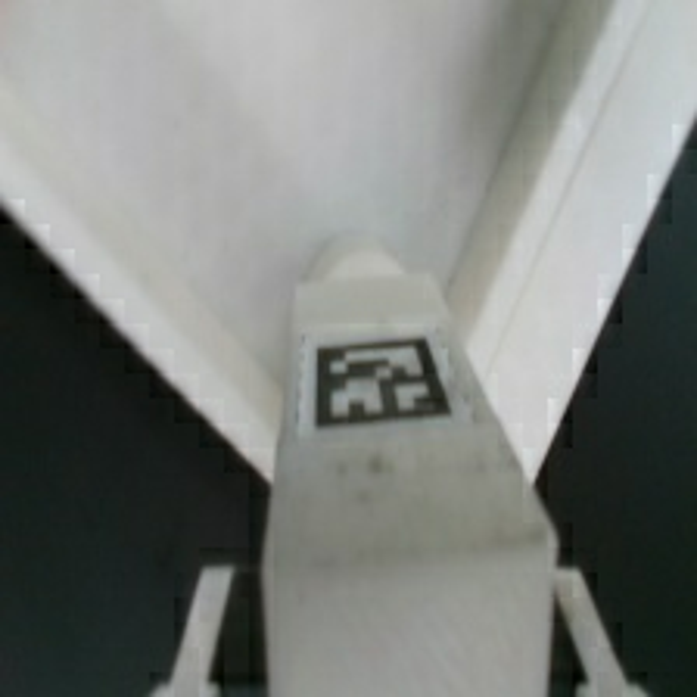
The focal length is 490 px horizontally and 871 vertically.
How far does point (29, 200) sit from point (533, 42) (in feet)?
0.42

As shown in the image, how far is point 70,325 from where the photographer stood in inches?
5.36

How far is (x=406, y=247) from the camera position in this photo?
14.3 cm

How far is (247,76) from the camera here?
5.18 inches

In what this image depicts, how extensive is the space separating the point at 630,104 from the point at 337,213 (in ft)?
0.24

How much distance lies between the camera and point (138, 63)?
128mm

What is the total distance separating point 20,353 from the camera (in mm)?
136

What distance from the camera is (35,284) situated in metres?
0.13

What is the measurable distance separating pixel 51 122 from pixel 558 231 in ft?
0.42

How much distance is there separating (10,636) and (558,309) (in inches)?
6.48

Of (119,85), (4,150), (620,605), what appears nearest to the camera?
(4,150)

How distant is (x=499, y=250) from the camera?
0.12 m

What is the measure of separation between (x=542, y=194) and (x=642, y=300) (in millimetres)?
61

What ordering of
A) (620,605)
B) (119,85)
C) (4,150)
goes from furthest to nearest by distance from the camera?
(620,605)
(119,85)
(4,150)

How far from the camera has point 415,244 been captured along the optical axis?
0.471ft

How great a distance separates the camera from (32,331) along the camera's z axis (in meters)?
0.14

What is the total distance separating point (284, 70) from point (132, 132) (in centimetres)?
4.1

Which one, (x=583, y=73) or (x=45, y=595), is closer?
(x=583, y=73)

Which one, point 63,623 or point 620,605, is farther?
point 620,605

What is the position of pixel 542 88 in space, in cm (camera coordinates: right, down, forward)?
(5.1, -3.9, 13.4)

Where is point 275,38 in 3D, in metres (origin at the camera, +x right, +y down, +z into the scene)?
(-0.021, -0.045, 0.131)

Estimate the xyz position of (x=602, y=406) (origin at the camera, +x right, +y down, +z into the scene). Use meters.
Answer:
(0.081, 0.012, 0.160)

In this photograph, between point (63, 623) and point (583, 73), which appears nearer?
point (583, 73)
